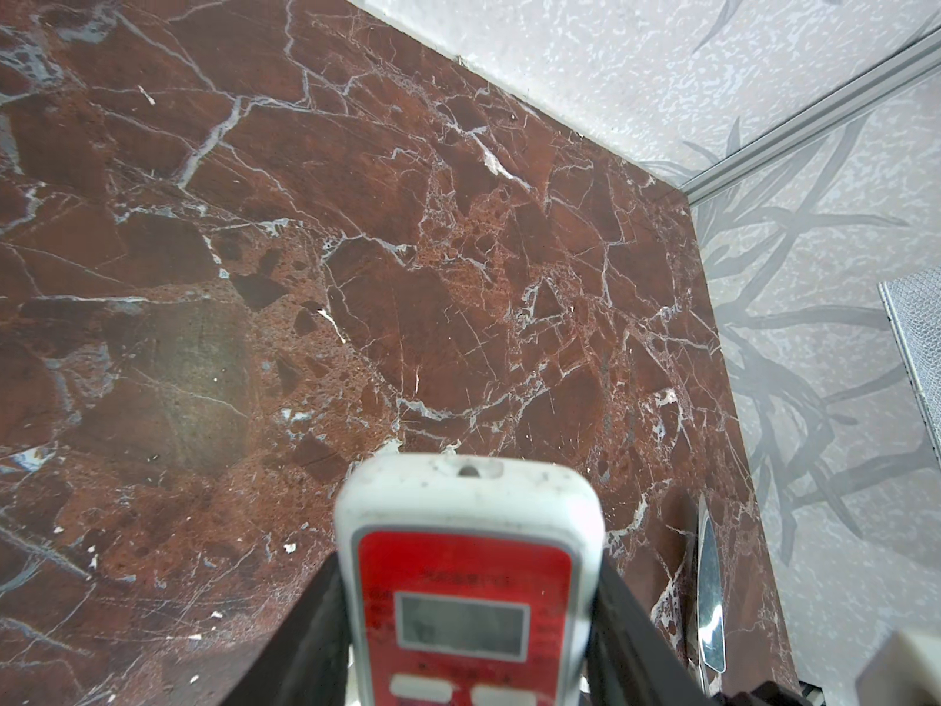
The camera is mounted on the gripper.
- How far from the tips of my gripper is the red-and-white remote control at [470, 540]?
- The fingertips are 27 mm from the red-and-white remote control at [470, 540].
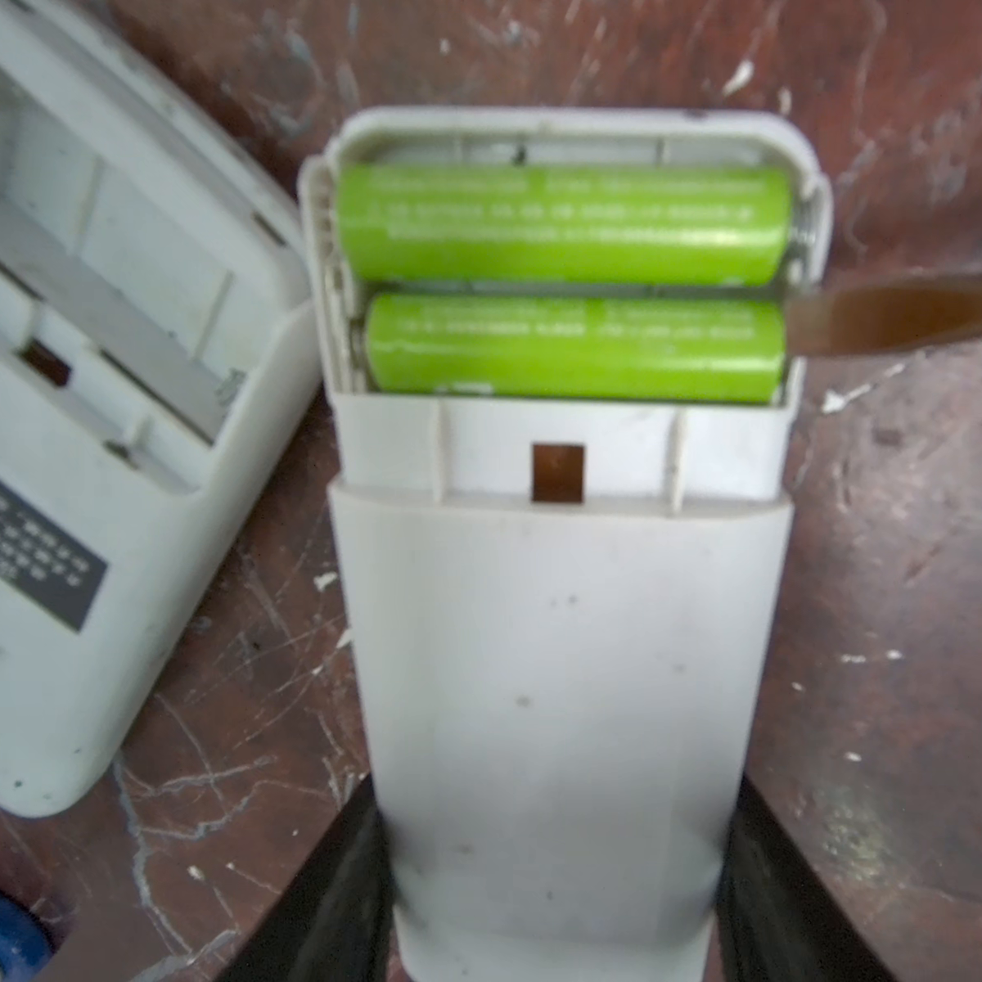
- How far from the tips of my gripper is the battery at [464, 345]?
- The fingertips are 74 mm from the battery at [464, 345].
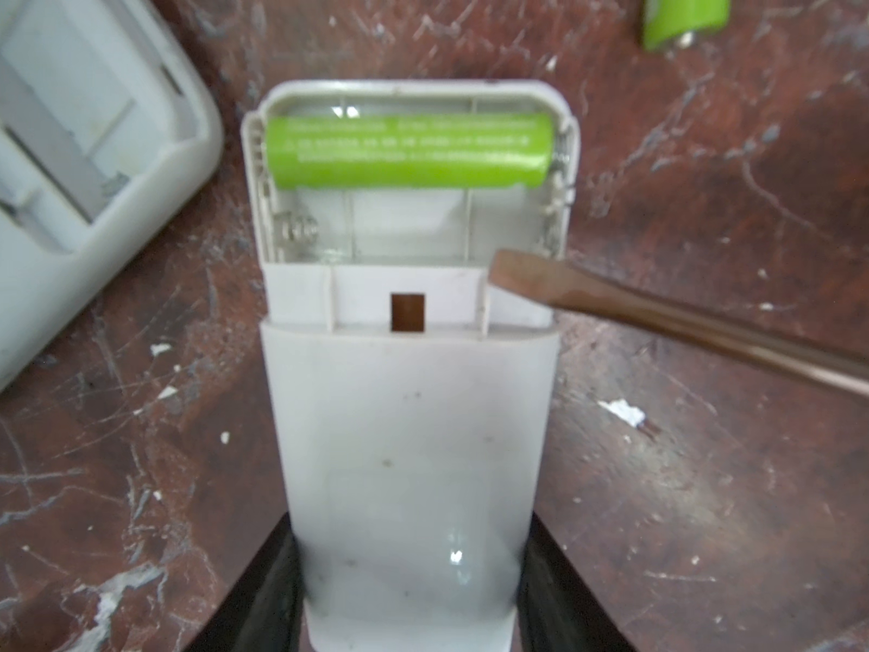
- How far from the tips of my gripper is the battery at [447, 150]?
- The fingertips are 85 mm from the battery at [447, 150].
